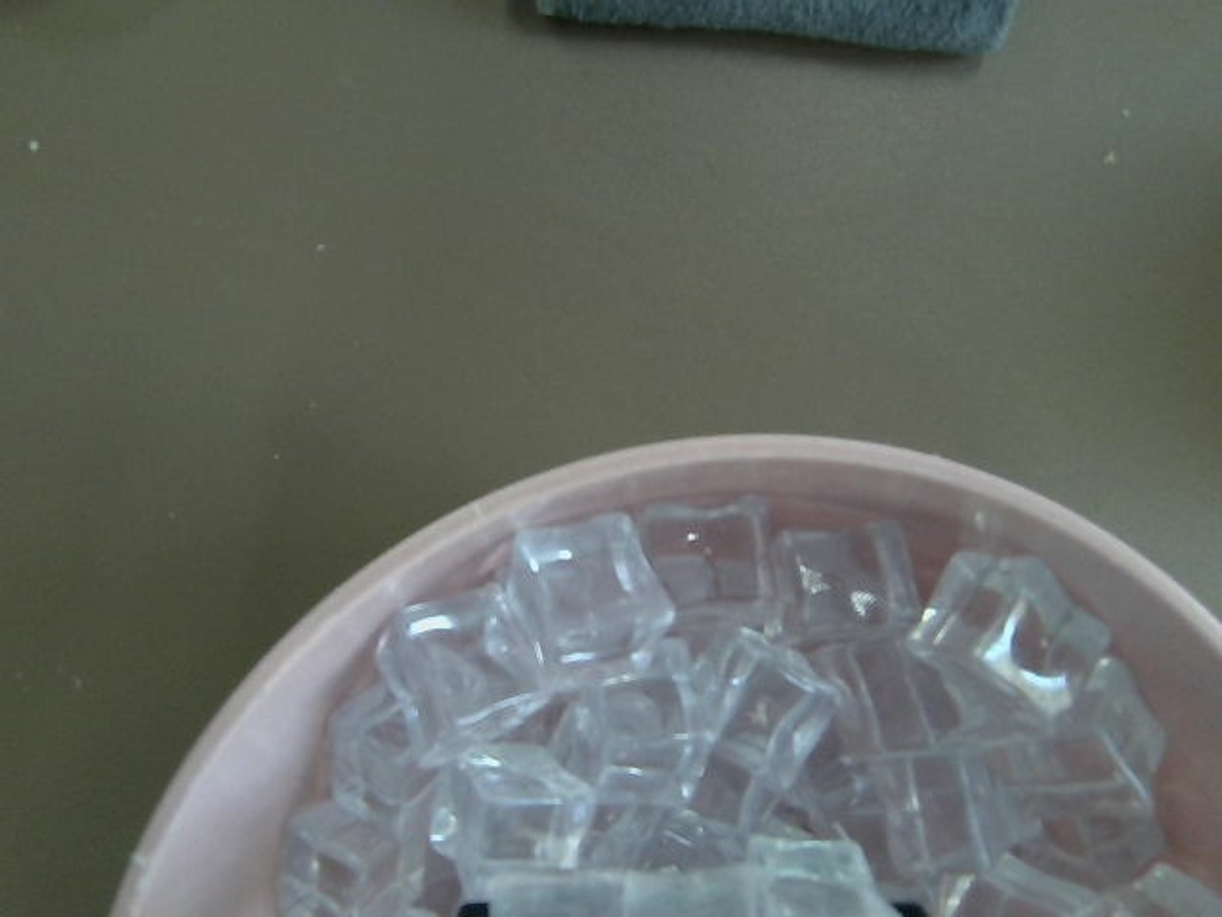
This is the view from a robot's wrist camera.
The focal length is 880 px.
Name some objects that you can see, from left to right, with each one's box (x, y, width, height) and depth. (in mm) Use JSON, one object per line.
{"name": "pink bowl", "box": [113, 436, 1109, 481], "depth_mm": 139}
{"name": "clear plastic ice cube", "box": [279, 802, 137, 115], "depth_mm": 165}
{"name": "clear plastic ice cube", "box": [330, 682, 105, 153], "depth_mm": 163}
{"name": "clear plastic ice cube", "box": [376, 585, 170, 181], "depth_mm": 157}
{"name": "clear plastic ice cube", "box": [430, 743, 166, 155], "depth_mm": 162}
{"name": "clear plastic ice cube", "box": [491, 514, 183, 176], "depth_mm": 159}
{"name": "clear plastic ice cube", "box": [550, 640, 158, 166], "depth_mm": 163}
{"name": "clear plastic ice cube", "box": [590, 810, 157, 61], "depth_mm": 168}
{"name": "clear plastic ice cube", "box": [640, 497, 133, 133], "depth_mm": 165}
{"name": "clear plastic ice cube", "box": [699, 629, 141, 162], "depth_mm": 166}
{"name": "clear plastic ice cube", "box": [748, 837, 147, 80], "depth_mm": 140}
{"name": "clear plastic ice cube", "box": [773, 522, 147, 122], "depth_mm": 162}
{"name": "clear plastic ice cube", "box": [810, 638, 229, 120], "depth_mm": 163}
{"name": "clear plastic ice cube", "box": [871, 751, 166, 128], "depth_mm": 166}
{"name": "clear plastic ice cube", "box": [911, 552, 198, 164], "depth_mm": 153}
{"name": "clear plastic ice cube", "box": [1014, 810, 151, 80], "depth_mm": 165}

